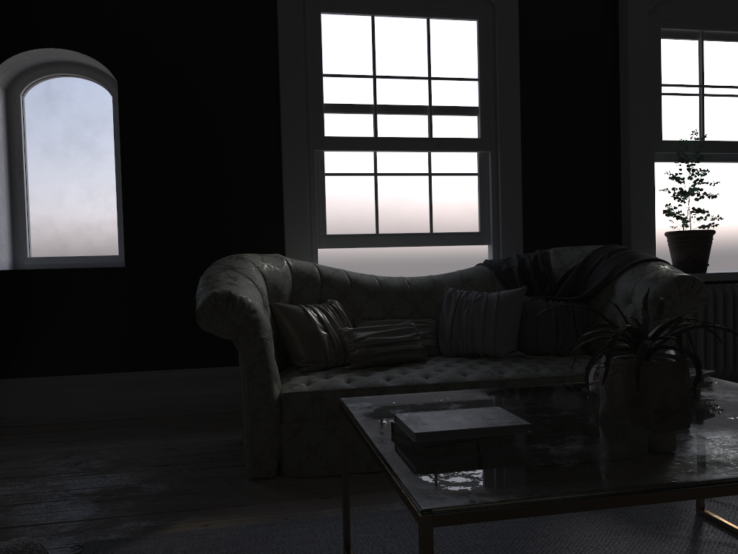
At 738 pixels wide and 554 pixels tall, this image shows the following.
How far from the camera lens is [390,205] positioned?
16.0ft

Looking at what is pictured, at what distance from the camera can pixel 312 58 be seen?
466 cm

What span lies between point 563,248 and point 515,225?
2.13ft

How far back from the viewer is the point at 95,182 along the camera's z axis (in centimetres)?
483

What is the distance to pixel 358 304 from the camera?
4166 millimetres

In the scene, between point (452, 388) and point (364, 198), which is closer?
point (452, 388)

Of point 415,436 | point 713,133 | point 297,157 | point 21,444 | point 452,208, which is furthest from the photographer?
point 713,133

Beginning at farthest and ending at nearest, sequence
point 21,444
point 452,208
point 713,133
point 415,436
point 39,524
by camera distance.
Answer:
point 713,133
point 452,208
point 21,444
point 39,524
point 415,436

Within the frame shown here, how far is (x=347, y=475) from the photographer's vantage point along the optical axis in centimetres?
226

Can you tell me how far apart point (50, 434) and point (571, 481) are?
3.81m

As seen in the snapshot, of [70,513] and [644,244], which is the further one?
[644,244]

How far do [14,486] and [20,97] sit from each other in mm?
2946

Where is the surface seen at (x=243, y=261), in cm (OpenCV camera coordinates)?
(-73, -16, 371)

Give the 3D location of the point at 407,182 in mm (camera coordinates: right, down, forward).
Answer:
(296, -820, 4903)

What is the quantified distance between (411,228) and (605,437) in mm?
3381

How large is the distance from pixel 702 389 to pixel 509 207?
9.43 feet

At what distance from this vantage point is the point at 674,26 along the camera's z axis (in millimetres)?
5203

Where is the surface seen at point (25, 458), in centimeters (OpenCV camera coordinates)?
(-195, 96, 363)

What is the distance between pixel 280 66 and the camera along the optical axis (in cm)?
460

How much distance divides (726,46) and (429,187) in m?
2.84

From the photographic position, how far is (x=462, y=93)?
16.1 ft

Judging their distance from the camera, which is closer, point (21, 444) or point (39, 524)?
point (39, 524)

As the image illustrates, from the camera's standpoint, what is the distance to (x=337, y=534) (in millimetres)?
2450
